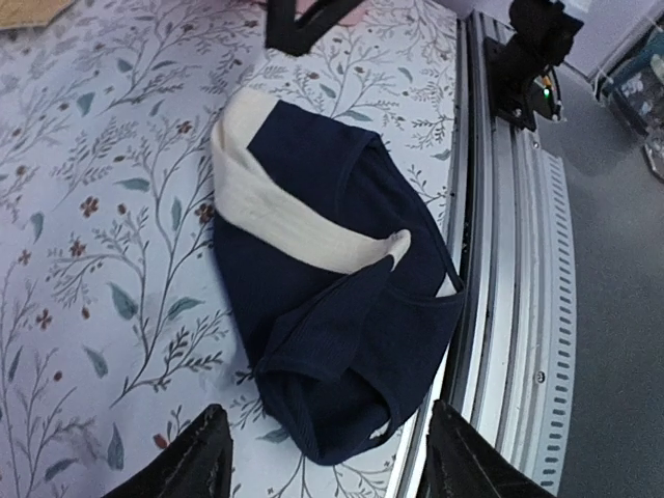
| the cloth at pixel 344,324 depth along approach from the fingertips | 0.100m |
